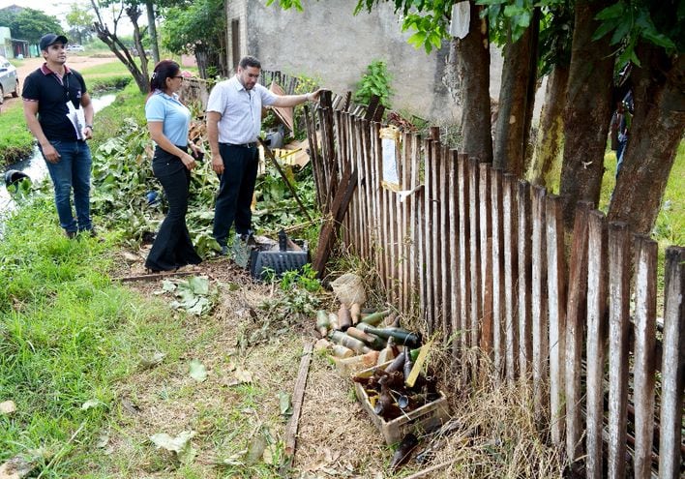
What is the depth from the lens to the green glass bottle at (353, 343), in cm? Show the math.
Edges: (330, 332), (371, 351)
Real span across the view ≈ 31.5 cm
Span in pixels = √((371 − 330)² + (351 − 332)²) = 45 px
Focal length ≈ 600 px
Distance = focal length × real span / span in pixels = 600 × 31.5 / 45 = 420.0 cm
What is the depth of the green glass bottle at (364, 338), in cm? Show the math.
Edges: (348, 327), (384, 348)
Real span across the view ≈ 28.4 cm
Span in pixels = √((384 − 348)² + (348 − 327)²) = 42 px
Distance = focal length × real span / span in pixels = 600 × 28.4 / 42 = 405.7 cm
